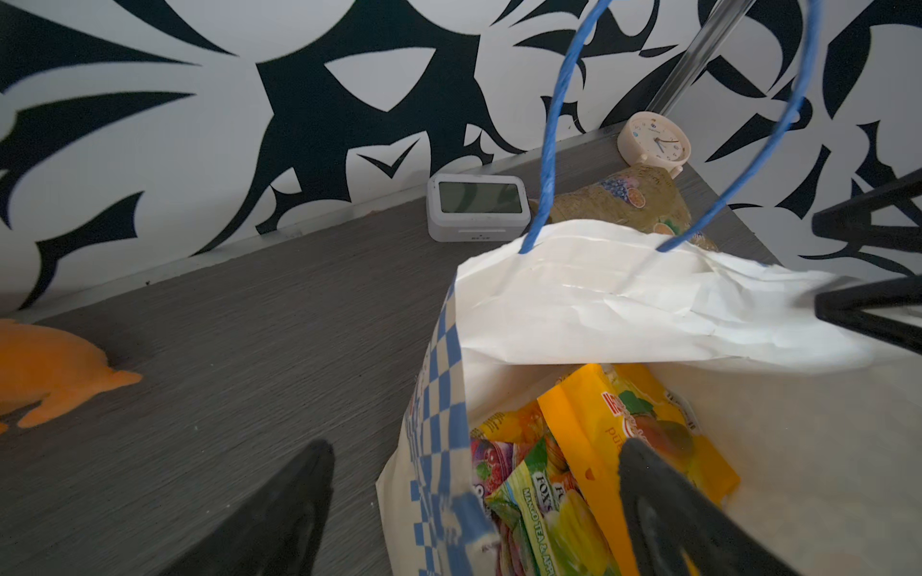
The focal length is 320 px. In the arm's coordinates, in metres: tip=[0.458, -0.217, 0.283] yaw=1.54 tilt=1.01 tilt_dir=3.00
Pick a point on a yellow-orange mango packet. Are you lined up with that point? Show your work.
Yellow-orange mango packet: pixel (610, 404)
Where the gripper would land if it went straight down: (470, 461)
Gap right in the image: about 0.130 m
Gap up in the image: about 0.041 m
Image right, in the arm's axes = (cos(yaw), sin(yaw)) = (cos(1.54), sin(1.54)) = (0.031, 1.000)
Image up, in the arm's axes = (-sin(yaw), cos(yaw)) = (-1.000, 0.031)
Move = gap right * image right + gap up * image up = 0.130 * (0.031, 1.000) + 0.041 * (-1.000, 0.031) = (-0.037, 0.131) m
New position = tip + move = (0.458, -0.217) + (-0.037, 0.131) = (0.421, -0.086) m
Length of the move = sqrt((-0.037)^2 + 0.131^2) = 0.136 m
Lined up (within 0.02 m)? 0.136 >= 0.02, so no
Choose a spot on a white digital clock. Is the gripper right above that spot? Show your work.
White digital clock: pixel (475, 205)
Where the gripper would land if it went straight down: (470, 461)
Gap right in the image: about 0.043 m
Gap up in the image: about 0.284 m
Image right, in the arm's axes = (cos(yaw), sin(yaw)) = (cos(1.54), sin(1.54)) = (0.031, 1.000)
Image up, in the arm's axes = (-sin(yaw), cos(yaw)) = (-1.000, 0.031)
Move = gap right * image right + gap up * image up = 0.043 * (0.031, 1.000) + 0.284 * (-1.000, 0.031) = (-0.283, 0.052) m
New position = tip + move = (0.458, -0.217) + (-0.283, 0.052) = (0.175, -0.165) m
Length of the move = sqrt((-0.283)^2 + 0.052^2) = 0.288 m
Lined up (within 0.02 m)? 0.288 >= 0.02, so no
